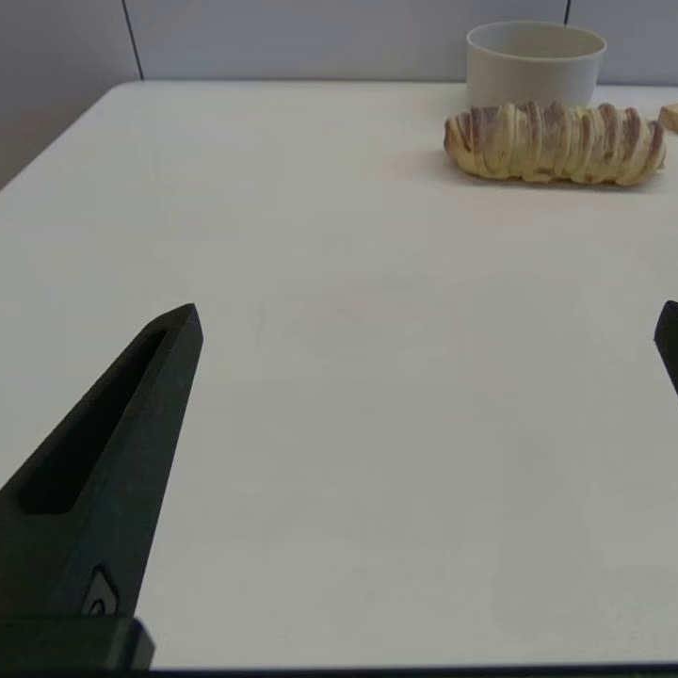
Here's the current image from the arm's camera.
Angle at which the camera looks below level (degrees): 41°
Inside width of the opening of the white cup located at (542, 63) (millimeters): 100 mm
